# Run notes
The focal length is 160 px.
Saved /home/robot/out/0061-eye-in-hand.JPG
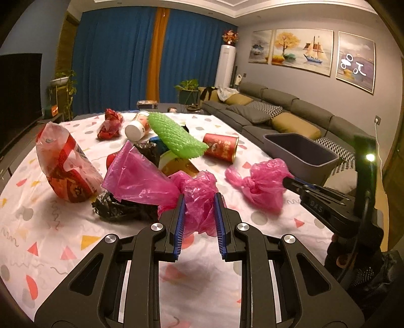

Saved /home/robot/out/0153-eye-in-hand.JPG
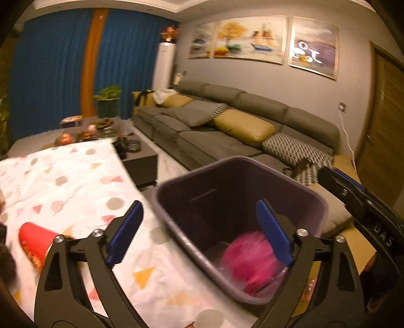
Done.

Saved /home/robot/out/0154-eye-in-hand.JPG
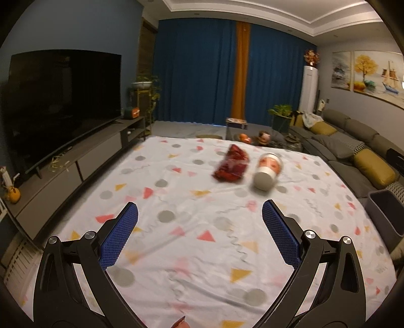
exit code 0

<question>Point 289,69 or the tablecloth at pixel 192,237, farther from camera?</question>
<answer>point 289,69</answer>
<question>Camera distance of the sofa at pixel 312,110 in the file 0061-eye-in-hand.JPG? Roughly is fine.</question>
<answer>about 1524 millimeters</answer>
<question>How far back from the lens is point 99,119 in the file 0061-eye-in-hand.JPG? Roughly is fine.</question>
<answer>about 527 millimeters</answer>
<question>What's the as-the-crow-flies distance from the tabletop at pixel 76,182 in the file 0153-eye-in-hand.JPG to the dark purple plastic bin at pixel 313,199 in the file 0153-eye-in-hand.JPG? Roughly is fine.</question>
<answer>about 466 millimeters</answer>
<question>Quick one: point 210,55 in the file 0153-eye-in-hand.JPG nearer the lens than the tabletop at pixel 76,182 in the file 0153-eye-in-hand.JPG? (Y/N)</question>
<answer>N</answer>
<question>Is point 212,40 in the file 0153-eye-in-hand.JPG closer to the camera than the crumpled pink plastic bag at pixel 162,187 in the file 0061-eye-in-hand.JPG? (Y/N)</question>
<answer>N</answer>
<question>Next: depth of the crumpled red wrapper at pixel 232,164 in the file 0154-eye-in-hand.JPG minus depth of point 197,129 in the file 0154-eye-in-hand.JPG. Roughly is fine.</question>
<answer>about -2494 millimeters</answer>
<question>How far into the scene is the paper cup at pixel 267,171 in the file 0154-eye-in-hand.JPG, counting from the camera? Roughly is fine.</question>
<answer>about 326 millimeters</answer>
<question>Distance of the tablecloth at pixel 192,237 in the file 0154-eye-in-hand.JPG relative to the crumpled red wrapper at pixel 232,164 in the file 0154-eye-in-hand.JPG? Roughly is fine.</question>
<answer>about 199 millimeters</answer>
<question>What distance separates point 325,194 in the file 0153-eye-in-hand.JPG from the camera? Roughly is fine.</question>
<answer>about 402 millimeters</answer>
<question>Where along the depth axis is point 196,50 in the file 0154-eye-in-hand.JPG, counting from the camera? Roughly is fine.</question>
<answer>about 2560 millimeters</answer>
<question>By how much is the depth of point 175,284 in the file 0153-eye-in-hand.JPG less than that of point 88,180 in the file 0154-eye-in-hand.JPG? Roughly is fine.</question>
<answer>961 millimeters</answer>
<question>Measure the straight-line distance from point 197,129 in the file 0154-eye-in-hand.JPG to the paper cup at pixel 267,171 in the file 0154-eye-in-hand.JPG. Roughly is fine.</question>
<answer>about 2614 millimeters</answer>
